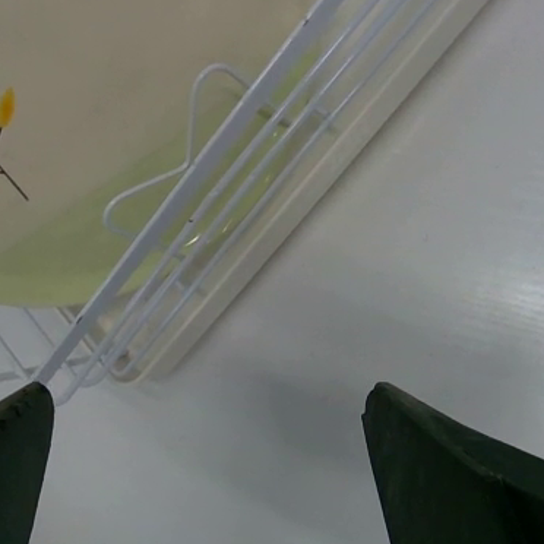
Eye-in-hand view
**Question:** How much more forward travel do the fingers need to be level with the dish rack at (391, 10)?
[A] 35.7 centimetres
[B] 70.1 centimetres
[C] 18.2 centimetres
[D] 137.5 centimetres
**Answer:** C

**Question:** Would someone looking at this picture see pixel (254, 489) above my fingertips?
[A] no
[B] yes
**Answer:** A

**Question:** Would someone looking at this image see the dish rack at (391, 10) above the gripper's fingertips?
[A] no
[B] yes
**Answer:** B

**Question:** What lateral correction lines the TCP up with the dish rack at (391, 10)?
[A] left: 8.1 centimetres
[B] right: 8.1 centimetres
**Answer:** B

